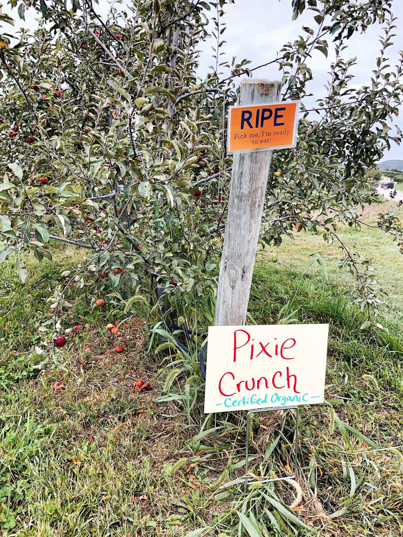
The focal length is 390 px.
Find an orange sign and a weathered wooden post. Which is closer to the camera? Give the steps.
Orange sign: pixel (263, 126), depth ≈ 174.8 cm
Weathered wooden post: pixel (244, 215), depth ≈ 194.5 cm
Depths: 174.8 < 194.5
Answer: orange sign
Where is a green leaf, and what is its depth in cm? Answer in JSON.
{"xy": [286, 512], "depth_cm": 178.8}
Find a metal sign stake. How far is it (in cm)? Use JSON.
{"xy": [295, 445], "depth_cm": 194.4}
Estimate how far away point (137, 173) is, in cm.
199.6
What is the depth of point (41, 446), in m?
2.126
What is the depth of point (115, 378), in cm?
268.6
